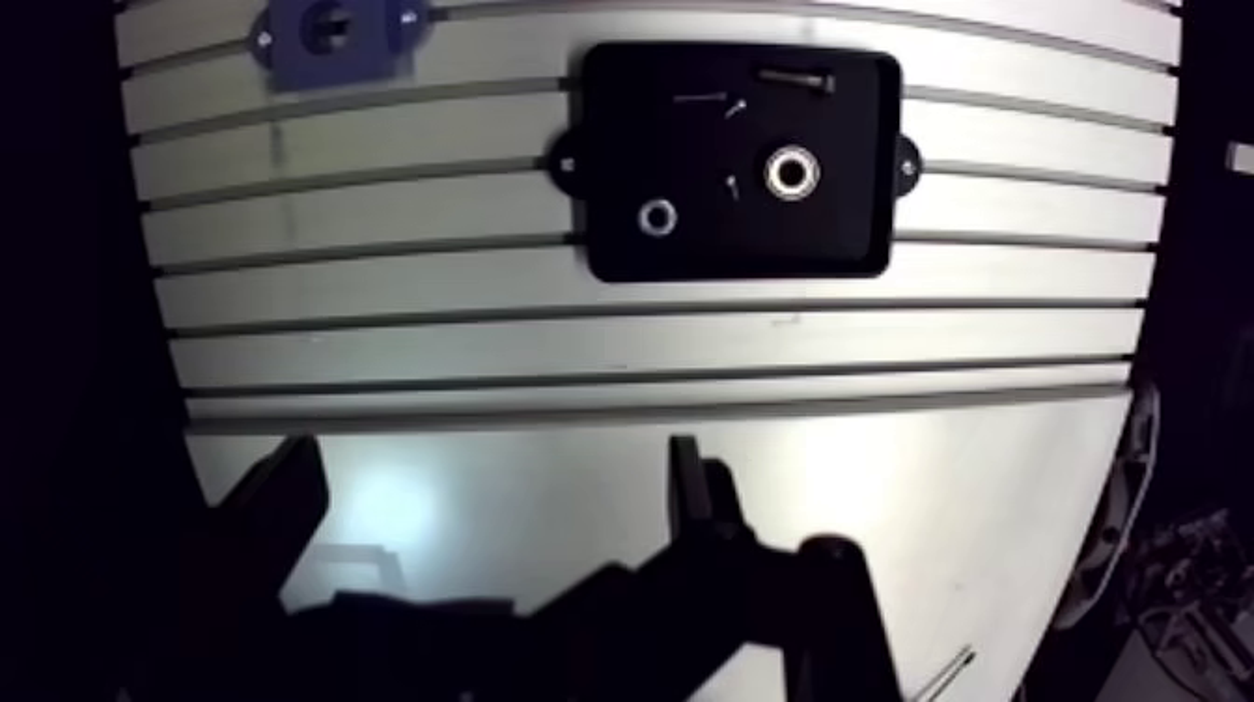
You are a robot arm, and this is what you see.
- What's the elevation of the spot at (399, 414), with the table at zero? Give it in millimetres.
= 0
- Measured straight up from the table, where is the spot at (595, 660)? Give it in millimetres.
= 385
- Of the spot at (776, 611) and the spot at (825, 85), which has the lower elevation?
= spot at (825, 85)
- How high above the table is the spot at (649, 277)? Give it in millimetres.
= 15
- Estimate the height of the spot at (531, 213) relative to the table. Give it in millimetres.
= 0
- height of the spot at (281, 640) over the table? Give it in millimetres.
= 383
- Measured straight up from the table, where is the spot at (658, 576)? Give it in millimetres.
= 368
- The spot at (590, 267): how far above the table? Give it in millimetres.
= 16
